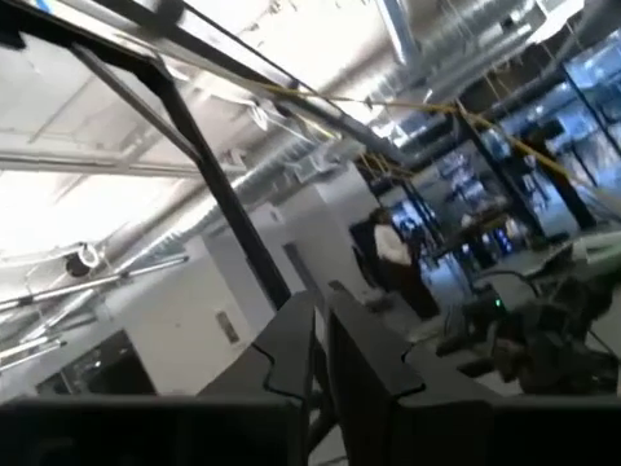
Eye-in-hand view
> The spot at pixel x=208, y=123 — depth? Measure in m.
Roughly 3.82 meters from the viewpoint.
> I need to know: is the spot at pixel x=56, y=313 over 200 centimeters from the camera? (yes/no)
yes
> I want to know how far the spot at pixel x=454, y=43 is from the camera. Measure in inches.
Somewhere near 183 inches.
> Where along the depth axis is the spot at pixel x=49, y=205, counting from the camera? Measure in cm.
Roughly 353 centimeters.
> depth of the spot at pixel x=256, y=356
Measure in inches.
I'd estimate 3 inches.
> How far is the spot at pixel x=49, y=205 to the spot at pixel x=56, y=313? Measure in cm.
I'd say 168 centimeters.
